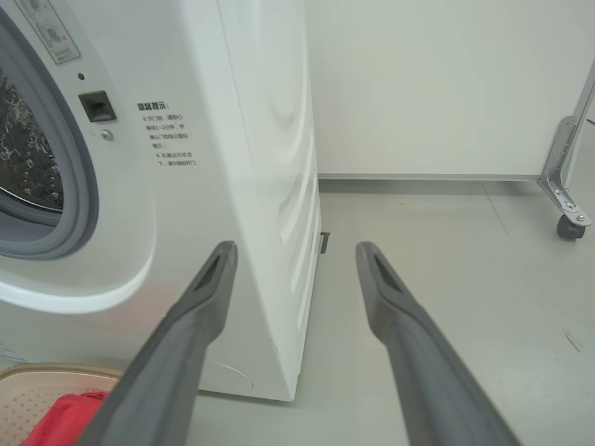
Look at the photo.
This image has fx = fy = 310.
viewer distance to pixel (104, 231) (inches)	12
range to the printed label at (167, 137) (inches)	8
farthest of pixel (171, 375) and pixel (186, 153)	pixel (186, 153)
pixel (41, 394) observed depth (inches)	17
